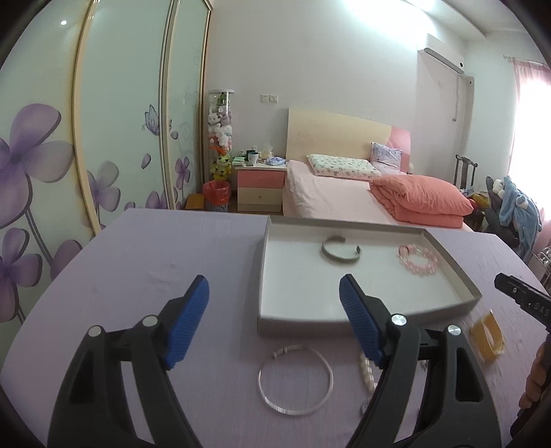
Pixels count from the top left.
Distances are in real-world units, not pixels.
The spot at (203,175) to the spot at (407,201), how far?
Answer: 196.6 cm
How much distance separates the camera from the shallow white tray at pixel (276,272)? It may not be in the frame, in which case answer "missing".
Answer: 28.6 cm
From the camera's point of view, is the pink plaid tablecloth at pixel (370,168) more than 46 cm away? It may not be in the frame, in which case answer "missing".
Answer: missing
